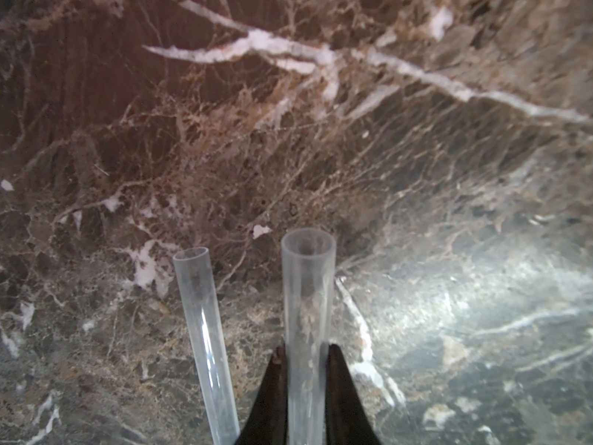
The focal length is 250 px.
What depth does the camera see the point at (124, 226) at? Answer in centimetres.
12.7 centimeters.
How far from the camera would you say the point at (148, 167) is? Answer in centimetres.
11.7 centimeters.
Is the distance from the camera to the point at (577, 157) greater than the distance to the point at (88, 220)? Reply YES or NO.
NO.
